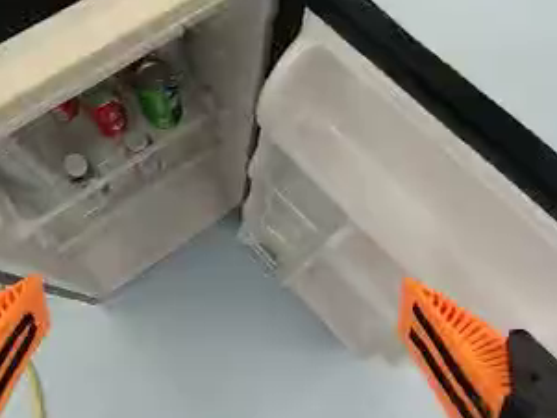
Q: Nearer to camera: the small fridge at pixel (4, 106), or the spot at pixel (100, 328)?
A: The small fridge at pixel (4, 106).
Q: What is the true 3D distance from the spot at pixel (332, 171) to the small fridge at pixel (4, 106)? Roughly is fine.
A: 32 centimeters.
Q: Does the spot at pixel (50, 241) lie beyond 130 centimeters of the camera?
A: No.
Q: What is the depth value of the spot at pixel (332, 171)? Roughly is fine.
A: 48 centimeters.
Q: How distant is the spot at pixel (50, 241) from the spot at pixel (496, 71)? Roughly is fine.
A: 128 centimeters.
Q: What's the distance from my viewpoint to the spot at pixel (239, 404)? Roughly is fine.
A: 102 centimeters.
